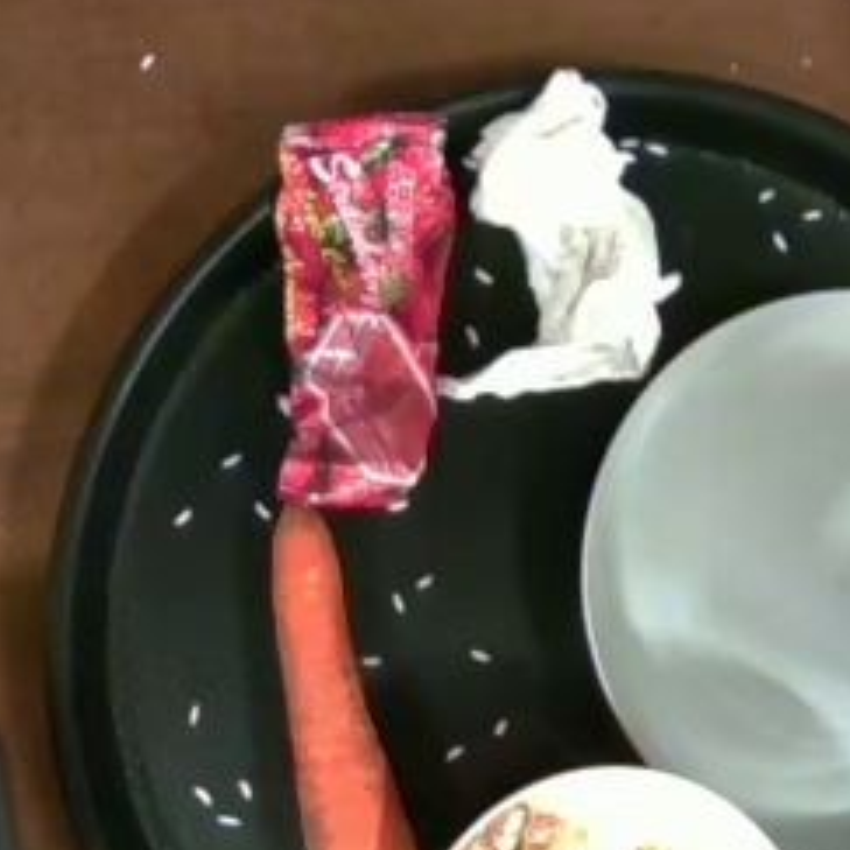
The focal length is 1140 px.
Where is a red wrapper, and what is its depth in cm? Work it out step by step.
Pixel: (369, 201)
Endpoints: (365, 120), (365, 505)
Span in the image = 505 − 120 = 385 px
Physical span ≈ 11.8 cm
Depth = focal length × physical span / span in the image = 1140 × 11.8 / 385 = 34.9 cm
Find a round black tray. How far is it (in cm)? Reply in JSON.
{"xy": [166, 659], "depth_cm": 36.1}
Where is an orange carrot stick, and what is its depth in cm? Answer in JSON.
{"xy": [358, 844], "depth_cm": 33.6}
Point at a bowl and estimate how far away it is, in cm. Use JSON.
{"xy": [631, 802], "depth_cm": 34.7}
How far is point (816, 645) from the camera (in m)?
0.380
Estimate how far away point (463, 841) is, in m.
0.332
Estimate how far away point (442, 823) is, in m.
0.367
